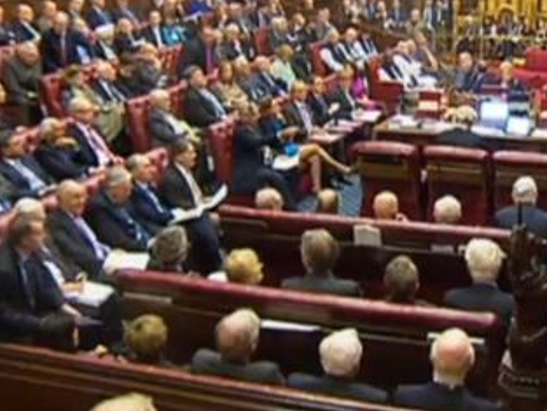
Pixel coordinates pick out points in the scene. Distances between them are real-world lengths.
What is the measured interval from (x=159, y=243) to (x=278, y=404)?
7.09 feet

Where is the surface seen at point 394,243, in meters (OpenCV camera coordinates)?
(0.80, 0.25, 5.27)

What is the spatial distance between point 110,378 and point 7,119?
704cm

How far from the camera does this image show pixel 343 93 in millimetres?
10790

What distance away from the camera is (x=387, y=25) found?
1827 cm

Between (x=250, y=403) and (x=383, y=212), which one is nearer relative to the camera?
(x=250, y=403)

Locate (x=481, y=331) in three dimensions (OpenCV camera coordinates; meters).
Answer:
(1.01, 0.61, 3.84)

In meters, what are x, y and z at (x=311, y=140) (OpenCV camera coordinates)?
(0.46, -0.75, 9.30)

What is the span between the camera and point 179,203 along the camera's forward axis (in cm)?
675

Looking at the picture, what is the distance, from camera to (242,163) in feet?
26.5

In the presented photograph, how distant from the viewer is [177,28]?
1398cm

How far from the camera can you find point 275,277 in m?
5.80

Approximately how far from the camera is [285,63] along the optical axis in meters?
11.6

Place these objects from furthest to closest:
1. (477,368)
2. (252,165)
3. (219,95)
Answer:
(219,95)
(252,165)
(477,368)

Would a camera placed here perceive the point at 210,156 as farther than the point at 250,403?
Yes

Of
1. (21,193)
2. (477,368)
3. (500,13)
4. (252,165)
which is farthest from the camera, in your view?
(500,13)

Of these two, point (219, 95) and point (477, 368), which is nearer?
point (477, 368)

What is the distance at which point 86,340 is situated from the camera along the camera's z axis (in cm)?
500

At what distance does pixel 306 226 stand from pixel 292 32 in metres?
10.00

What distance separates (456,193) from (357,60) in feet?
20.3

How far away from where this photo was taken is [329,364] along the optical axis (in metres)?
3.48

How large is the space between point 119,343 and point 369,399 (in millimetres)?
2251

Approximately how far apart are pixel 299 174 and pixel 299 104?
1.18 metres
